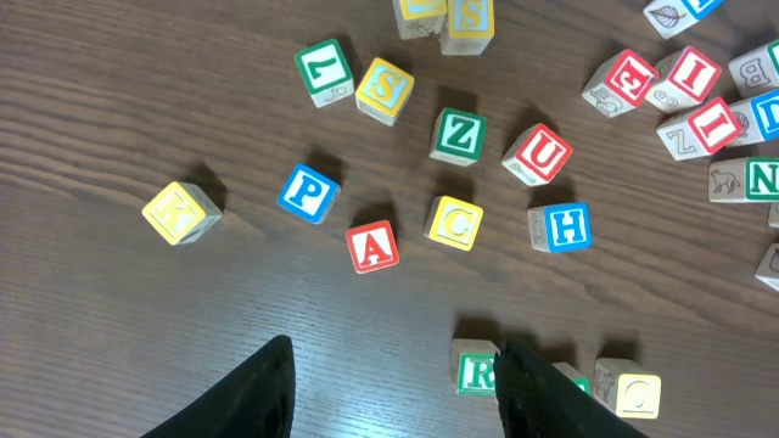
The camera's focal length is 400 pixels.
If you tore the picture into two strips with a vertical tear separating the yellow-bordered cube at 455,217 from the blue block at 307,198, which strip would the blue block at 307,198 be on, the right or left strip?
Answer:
left
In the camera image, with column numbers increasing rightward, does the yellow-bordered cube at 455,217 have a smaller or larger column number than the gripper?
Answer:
larger
